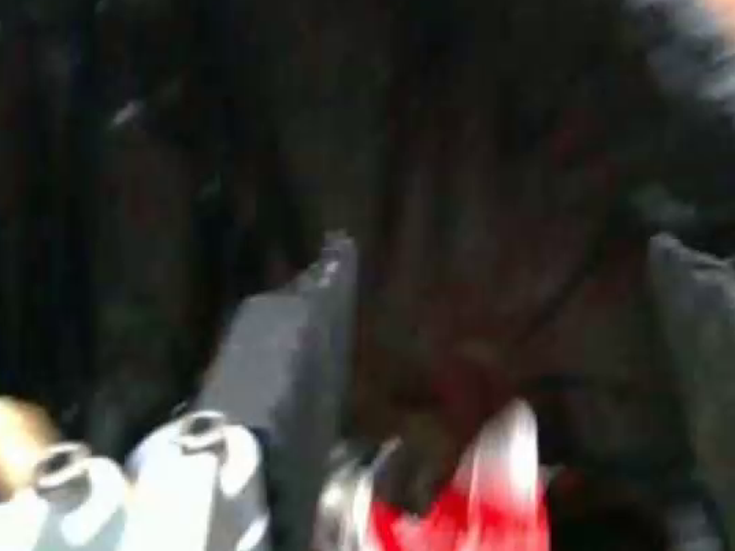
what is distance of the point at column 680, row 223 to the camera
197 millimeters.
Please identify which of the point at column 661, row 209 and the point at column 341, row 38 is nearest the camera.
The point at column 661, row 209.
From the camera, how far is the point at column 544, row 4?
211 millimeters.
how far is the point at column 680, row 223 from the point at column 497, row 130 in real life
70 millimeters.
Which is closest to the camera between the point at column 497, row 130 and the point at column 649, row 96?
The point at column 649, row 96.
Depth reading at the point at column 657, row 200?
205 millimeters.
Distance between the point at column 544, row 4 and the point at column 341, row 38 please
76 millimeters.
